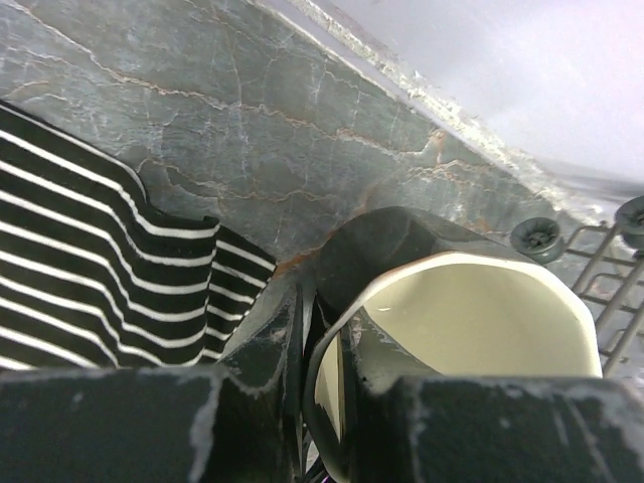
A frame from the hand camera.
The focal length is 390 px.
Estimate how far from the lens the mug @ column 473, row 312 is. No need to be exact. 15 cm.
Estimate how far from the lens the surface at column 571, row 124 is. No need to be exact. 18 cm.
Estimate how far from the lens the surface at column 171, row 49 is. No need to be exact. 15 cm.
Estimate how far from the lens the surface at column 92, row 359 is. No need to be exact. 15 cm.
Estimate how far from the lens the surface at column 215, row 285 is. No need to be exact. 17 cm.
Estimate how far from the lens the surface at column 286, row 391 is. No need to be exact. 6 cm.
